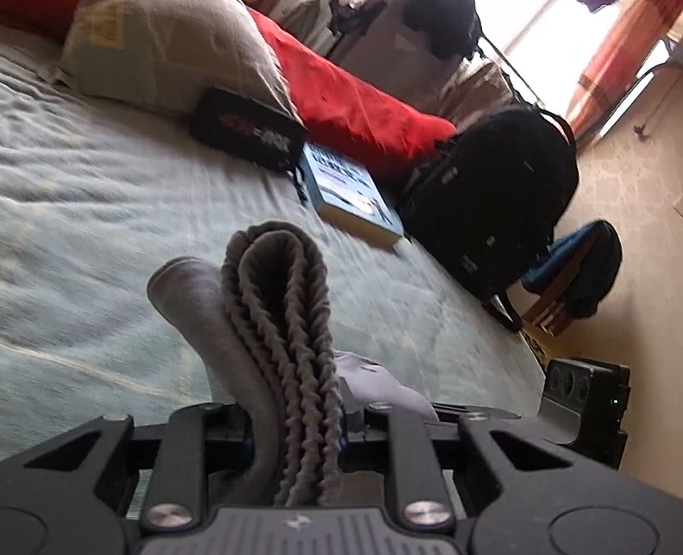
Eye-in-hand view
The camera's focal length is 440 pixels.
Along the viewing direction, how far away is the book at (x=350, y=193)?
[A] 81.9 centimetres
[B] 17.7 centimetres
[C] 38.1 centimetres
A
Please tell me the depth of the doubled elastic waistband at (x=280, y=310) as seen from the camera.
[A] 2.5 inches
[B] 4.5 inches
B
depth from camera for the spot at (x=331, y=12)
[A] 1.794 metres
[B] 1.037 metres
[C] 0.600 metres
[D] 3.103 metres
A
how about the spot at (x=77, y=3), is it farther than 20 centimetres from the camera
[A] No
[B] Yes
B
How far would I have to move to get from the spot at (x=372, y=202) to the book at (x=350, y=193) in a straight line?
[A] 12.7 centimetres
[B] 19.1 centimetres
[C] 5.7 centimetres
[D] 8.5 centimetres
C
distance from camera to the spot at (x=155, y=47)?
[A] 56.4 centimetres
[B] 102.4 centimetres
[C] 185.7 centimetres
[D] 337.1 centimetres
A
